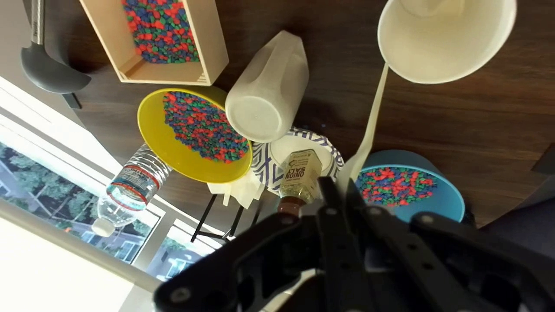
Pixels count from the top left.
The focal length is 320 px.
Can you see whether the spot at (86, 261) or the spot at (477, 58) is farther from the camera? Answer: The spot at (86, 261) is more distant.
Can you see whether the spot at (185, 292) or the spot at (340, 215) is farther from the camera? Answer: The spot at (340, 215) is more distant.
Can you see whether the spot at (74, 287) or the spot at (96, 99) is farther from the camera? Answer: The spot at (74, 287) is more distant.
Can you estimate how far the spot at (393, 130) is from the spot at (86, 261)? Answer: The distance is about 1110 mm.
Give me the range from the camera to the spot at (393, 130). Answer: It's 449 mm away.
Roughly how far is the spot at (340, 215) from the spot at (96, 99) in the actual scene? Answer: About 594 mm, straight-line.
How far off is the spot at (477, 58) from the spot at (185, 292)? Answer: 260 mm
